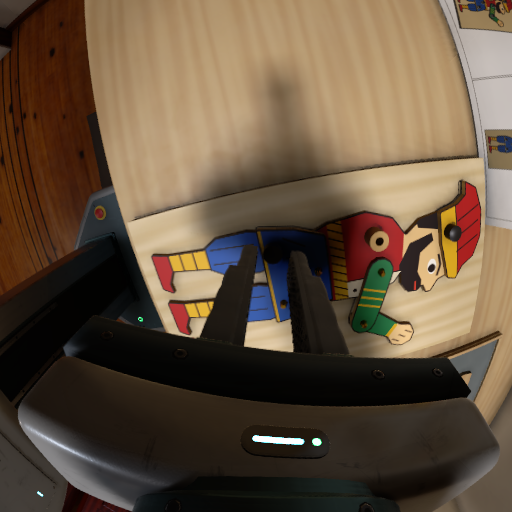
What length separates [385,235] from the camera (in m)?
0.21

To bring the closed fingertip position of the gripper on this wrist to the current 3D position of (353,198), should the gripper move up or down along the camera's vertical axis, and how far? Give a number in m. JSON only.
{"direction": "up", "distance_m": 0.055}

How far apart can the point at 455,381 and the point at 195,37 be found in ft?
0.99

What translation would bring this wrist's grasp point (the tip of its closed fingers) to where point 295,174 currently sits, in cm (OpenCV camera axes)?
(2.3, -7.8, 2.3)

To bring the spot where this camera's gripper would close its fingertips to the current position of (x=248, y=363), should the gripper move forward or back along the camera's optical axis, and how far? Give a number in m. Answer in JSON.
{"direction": "back", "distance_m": 0.138}

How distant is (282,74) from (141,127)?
0.14 metres

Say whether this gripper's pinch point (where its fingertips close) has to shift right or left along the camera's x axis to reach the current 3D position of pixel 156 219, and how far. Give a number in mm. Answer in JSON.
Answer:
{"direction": "left", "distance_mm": 106}

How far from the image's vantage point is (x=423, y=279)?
236 millimetres

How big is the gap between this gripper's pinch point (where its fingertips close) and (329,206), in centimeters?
7.1

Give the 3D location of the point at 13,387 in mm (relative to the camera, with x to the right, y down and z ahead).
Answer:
(-467, 253, 315)

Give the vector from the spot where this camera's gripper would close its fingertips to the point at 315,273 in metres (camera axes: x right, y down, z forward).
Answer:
(0.039, 0.010, 0.020)

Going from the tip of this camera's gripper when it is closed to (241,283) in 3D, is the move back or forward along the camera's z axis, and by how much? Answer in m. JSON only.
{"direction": "back", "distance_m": 0.069}

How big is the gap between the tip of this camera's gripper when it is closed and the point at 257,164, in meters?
0.09

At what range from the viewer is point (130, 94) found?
8.20 inches

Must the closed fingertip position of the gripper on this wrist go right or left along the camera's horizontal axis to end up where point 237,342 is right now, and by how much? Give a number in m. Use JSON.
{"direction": "left", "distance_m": 0.020}

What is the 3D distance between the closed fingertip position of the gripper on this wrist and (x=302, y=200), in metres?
0.06

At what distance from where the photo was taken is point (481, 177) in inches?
7.81

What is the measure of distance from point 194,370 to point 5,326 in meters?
0.56

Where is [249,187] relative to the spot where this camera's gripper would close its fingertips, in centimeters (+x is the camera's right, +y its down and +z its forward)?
(-1.9, -6.7, 2.9)

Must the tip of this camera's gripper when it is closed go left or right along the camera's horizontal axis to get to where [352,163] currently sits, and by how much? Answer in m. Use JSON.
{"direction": "right", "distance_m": 0.075}
